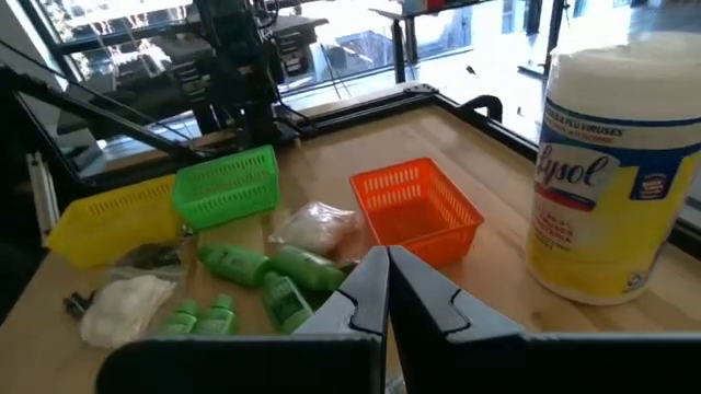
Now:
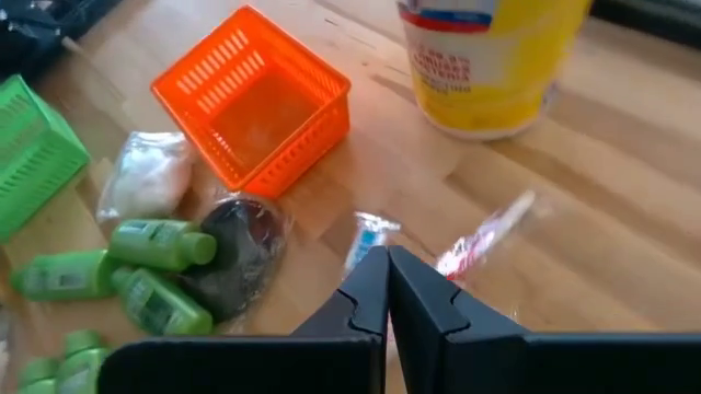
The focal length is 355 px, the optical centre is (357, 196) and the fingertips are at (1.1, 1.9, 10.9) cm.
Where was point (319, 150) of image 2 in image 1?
[438, 259]
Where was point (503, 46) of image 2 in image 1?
[601, 225]
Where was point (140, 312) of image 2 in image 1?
[276, 301]
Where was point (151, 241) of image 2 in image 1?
[305, 262]
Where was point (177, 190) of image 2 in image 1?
[332, 243]
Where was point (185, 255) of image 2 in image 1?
[324, 279]
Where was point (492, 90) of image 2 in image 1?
[587, 255]
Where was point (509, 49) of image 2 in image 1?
[604, 229]
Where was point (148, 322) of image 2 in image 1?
[279, 309]
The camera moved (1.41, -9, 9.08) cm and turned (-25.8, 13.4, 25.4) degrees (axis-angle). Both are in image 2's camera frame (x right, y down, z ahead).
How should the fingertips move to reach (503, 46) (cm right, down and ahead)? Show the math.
Same point in image 1: (601, 225)
Lens distortion: small
With the camera's turn undone = (601, 225) rotated by (25.8, -13.4, -25.4) degrees = (471, -24)
Parallax in y = -24 - 46 = -70 px
Pixels from centre = -24 - 196 = -220 px
Depth = (focal length · move down - pixels from centre · move ahead) / parallax = (355 · (-9) - (-220) · 9.08) / (-70) = (-3195 - (-1997.6)) / (-70) = -1197.4 / (-70) = 17.1 cm
Right of the camera = (x - centre x) · depth / focal length = (503 - 357) · 17.1 / 355 = 7.0 cm
Down from the camera = (y - centre y) · depth / focal length = (46 - 196) · 17.1 / 355 = -7.2 cm
Offset = (right, down, depth) - fingertips = (7.0, -7.2, 17.1) - (1.1, 1.9, 10.9) = (5.9, -9.1, 6.2) cm
Between the fingers? no
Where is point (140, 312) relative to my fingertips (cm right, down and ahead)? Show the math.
Same point in image 1: (276, 301)
Lens distortion: small
With the camera's turn undone = (276, 301) rotated by (25.8, -13.4, -25.4) degrees = (211, 188)
Parallax in y = 188 - 312 = -124 px
Pixels from centre = 188 - 196 = -8 px
Depth = (focal length · move down - pixels from centre · move ahead) / parallax = (355 · (-9) - (-8) · 9.08) / (-124) = (-3195 - (-72.64)) / (-124) = -3122.36 / (-124) = 25.2 cm
Right of the camera ≈ -15.6 cm
Down from the camera ≈ 8.4 cm
Offset = (right, down, depth) - fingertips = (-15.6, 8.4, 25.2) - (1.1, 1.9, 10.9) = (-16.7, 6.5, 14.3) cm
Between the fingers? no
